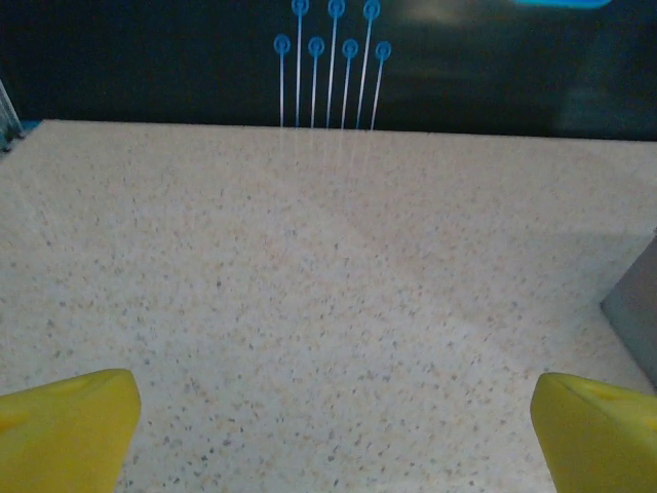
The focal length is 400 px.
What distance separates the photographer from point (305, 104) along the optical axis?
1.548 ft

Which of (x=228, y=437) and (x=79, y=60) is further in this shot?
(x=79, y=60)

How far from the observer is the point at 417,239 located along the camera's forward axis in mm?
333

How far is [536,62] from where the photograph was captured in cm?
46.1

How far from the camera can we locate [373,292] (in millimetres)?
286

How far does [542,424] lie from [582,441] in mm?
14

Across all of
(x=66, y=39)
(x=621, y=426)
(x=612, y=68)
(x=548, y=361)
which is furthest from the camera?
(x=612, y=68)

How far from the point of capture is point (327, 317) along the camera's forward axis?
0.266 metres

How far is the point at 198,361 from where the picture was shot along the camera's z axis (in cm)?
23.5

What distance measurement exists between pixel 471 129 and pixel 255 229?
331 mm

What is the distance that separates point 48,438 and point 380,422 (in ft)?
0.586

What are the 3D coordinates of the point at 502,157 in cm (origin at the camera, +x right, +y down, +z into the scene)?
(19.9, -10.1, 45.4)

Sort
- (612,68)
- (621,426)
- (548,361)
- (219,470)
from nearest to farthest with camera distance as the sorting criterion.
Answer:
(621,426), (219,470), (548,361), (612,68)

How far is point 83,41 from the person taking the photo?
41.4 cm

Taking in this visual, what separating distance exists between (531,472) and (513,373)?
58 millimetres

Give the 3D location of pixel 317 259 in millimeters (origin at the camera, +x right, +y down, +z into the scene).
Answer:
(-8, 10, 307)

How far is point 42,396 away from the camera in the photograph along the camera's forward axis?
0.076 m

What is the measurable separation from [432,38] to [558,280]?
0.293 meters

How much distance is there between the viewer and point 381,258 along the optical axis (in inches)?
12.31

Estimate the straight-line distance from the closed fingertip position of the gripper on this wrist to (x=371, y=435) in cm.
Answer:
13.5

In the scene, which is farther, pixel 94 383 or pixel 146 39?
pixel 146 39

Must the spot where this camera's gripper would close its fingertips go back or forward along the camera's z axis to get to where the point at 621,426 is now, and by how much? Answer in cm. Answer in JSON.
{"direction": "back", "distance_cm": 2.7}

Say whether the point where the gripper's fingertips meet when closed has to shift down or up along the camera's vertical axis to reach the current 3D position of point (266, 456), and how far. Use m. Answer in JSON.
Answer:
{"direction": "down", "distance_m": 0.071}

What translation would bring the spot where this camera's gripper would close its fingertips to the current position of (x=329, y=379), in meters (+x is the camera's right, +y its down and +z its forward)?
(-0.001, 0.043, 0.139)

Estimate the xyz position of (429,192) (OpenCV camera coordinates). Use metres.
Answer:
(0.098, -0.052, 0.388)

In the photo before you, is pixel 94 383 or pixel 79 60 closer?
pixel 94 383

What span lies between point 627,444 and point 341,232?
275 mm
